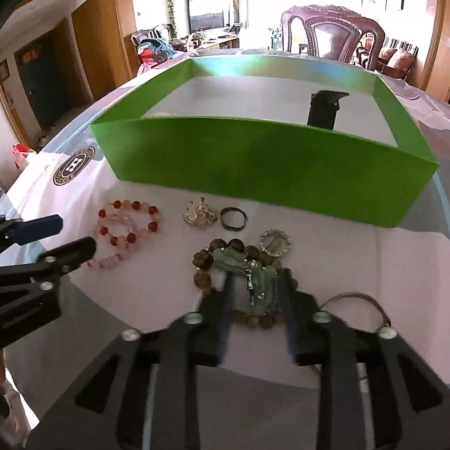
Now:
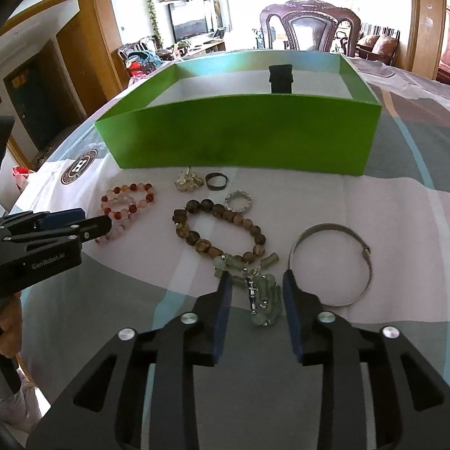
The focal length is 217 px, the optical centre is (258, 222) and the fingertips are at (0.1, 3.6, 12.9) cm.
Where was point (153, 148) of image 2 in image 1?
[158, 163]
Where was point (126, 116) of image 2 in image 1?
[125, 124]
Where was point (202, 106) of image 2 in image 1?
[221, 126]
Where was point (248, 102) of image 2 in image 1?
[278, 131]
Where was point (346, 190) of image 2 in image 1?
[379, 247]
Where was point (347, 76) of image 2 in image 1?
[384, 103]
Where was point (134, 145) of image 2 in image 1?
[135, 156]
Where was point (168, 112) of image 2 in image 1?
[178, 126]
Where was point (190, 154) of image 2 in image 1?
[203, 178]
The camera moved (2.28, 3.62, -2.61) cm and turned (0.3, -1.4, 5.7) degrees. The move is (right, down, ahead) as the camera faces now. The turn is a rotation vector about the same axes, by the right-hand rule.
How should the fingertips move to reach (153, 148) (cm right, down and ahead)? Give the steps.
Match in image 1: (158, 163)
Lens distortion: too large to triangulate
Estimated depth ≈ 19.1 cm
Right of the camera ≈ -10.6 cm
Down from the camera ≈ -7.5 cm
Offset = (right, down, depth) − fingertips = (-10.6, -7.5, 19.1) − (0.1, 3.6, 12.9) = (-10.7, -11.1, 6.2) cm
If I closed now, would that point be between the fingertips? no
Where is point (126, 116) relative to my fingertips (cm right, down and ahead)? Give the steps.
Match in image 1: (125, 124)
Lens distortion: too large to triangulate
Estimated depth ≈ 15.9 cm
Right of the camera ≈ -12.6 cm
Down from the camera ≈ -10.0 cm
Offset = (right, down, depth) − fingertips = (-12.6, -10.0, 15.9) − (0.1, 3.6, 12.9) = (-12.7, -13.6, 3.0) cm
If I closed now, would that point be between the fingertips? no
